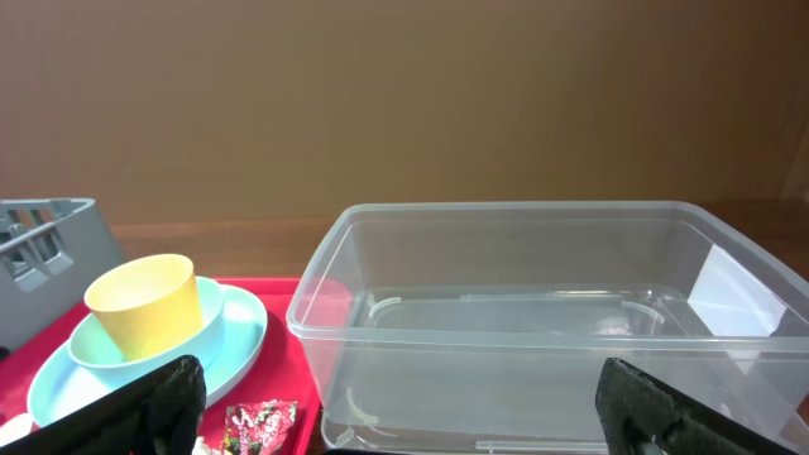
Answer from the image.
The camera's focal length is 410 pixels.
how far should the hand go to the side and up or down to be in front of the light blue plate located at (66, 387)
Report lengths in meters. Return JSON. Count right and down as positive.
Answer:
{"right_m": -0.271, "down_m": 0.183}
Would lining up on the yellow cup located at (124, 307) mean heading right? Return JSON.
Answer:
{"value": false}
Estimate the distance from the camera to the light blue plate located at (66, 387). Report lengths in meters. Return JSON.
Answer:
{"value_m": 0.328}
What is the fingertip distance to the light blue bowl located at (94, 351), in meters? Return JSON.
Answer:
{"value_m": 0.324}
